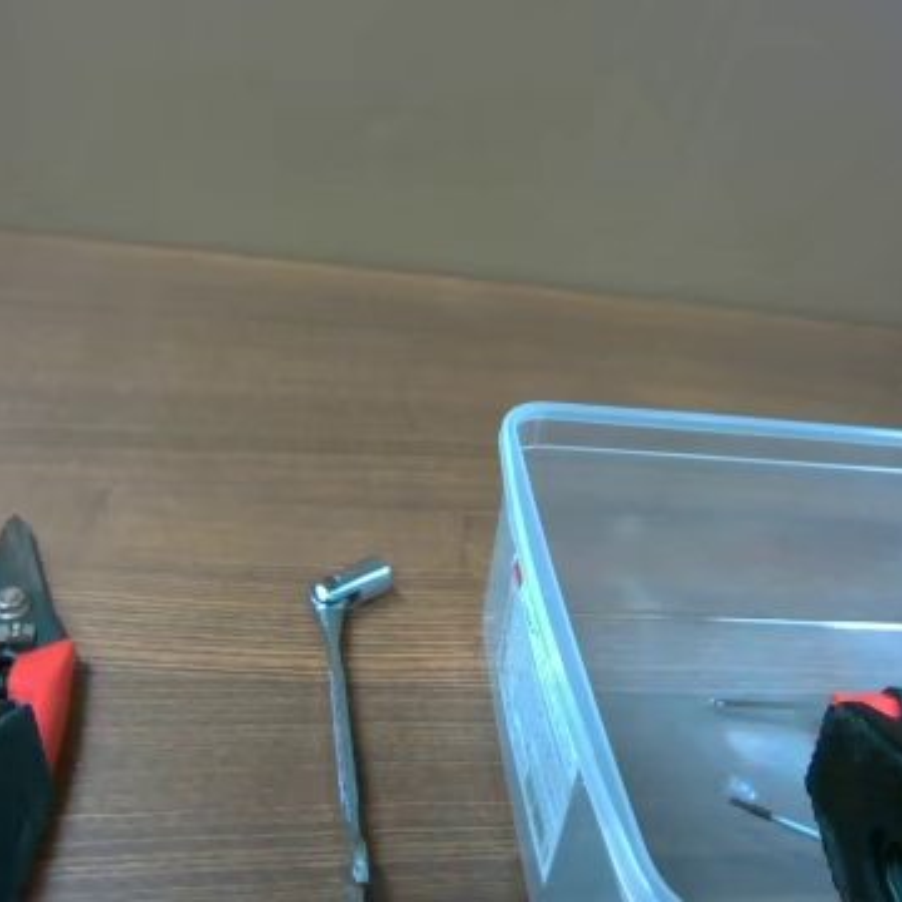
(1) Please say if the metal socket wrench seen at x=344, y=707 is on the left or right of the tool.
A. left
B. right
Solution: A
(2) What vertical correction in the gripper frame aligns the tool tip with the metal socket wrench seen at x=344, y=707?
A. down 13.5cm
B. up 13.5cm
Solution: A
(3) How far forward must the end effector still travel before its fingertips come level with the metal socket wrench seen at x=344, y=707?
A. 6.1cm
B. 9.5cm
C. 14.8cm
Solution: C
